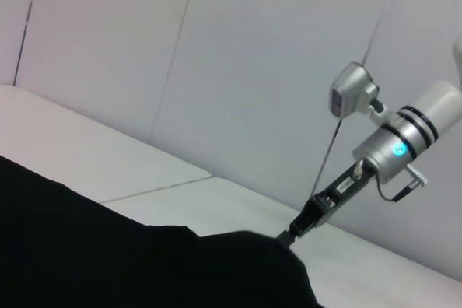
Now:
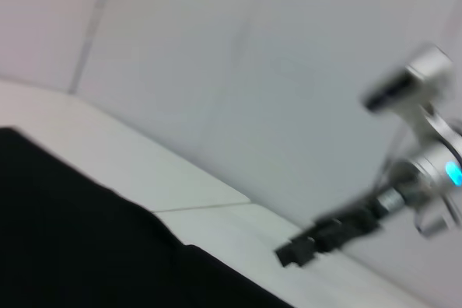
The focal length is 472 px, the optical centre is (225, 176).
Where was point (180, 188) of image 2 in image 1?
[138, 172]
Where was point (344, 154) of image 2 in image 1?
[300, 117]
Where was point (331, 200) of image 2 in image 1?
[293, 164]
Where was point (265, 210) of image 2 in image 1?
[229, 183]
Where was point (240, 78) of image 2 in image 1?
[187, 50]
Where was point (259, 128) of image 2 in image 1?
[213, 100]
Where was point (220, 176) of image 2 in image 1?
[180, 154]
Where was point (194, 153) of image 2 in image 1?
[150, 133]
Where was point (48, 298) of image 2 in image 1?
out of view
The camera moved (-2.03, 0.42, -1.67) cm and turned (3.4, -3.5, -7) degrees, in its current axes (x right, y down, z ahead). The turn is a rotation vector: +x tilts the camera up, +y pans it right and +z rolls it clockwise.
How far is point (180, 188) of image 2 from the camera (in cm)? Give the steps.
Same point in image 1: (138, 172)
Lens distortion: small
Corrected for the turn = (138, 172) rotated by (-3.4, 3.5, 7) degrees = (167, 191)
Disparity in x = 167 - 180 = -13 px
Pixels from centre = 167 - 225 = -58 px
Depth = (focal length · move right - pixels from centre · move ahead) / disparity = (472 · (-2.03) - (-58) · (-1.67)) / (-13) = (-958.16 - 96.86) / (-13) = -1055.02 / (-13) = 81.2 cm
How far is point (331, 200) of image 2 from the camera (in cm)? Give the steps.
Same point in image 1: (293, 164)
Lens distortion: small
Corrected for the turn = (293, 164) rotated by (-3.4, 3.5, 7) degrees = (322, 202)
Disparity in x = 322 - 331 = -9 px, too small to triangulate
Depth by eye ≈ 87.7 cm
